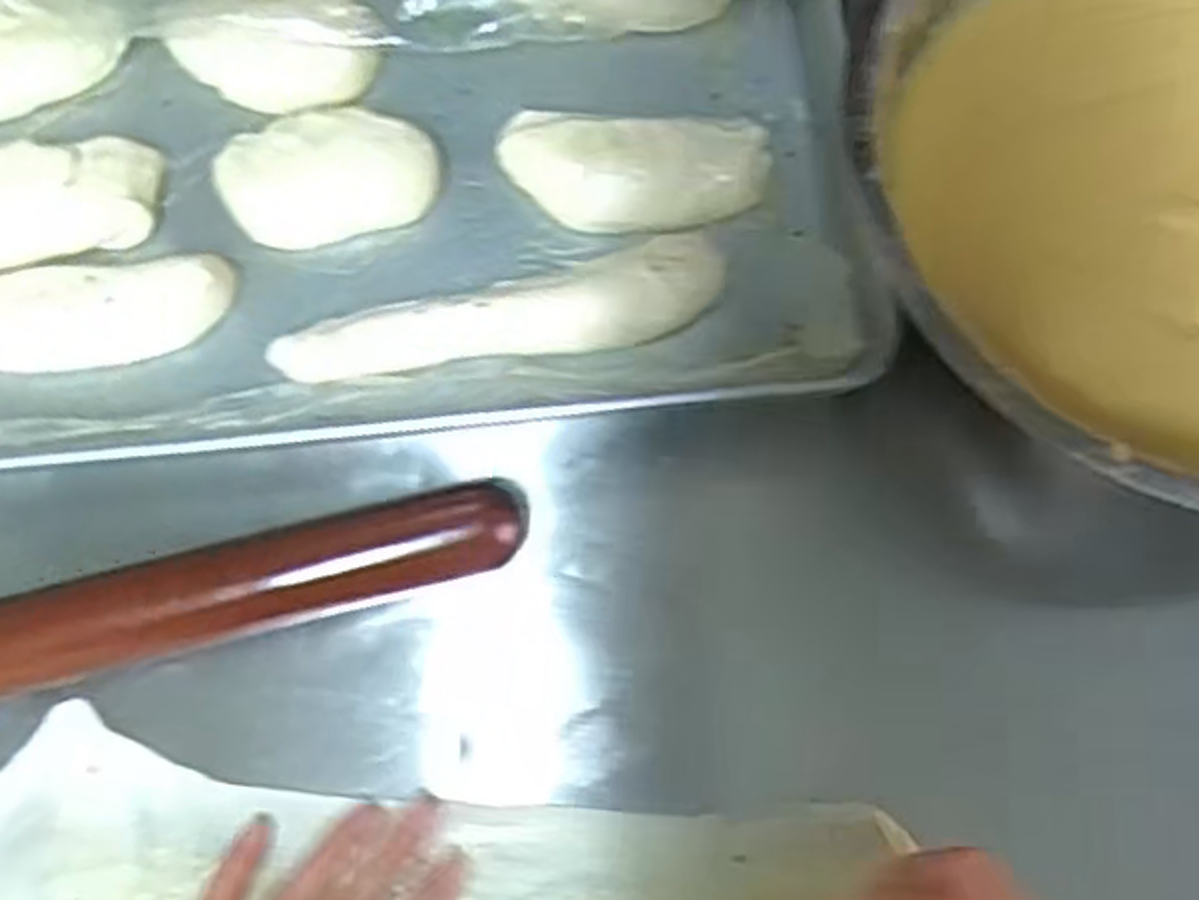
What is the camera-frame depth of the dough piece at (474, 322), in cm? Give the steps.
Opposite edges: (292, 380), (726, 270)
Real size across the view ≈ 20.2 cm
Size in pixels = √((726 - 292)² + (380 - 270)²) = 448 px
Focal length ≈ 1150 px
Distance from the camera = focal length · real size / size in pixels = 1150 · 20.2 / 448 = 51.9 cm
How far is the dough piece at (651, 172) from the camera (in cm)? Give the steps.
Opposite edges: (497, 161), (770, 172)
Real size across the view ≈ 12.9 cm
Size in pixels = √((770 - 497)² + (172 - 161)²) = 273 px
Distance from the camera = focal length · real size / size in pixels = 1150 · 12.9 / 273 = 54.3 cm
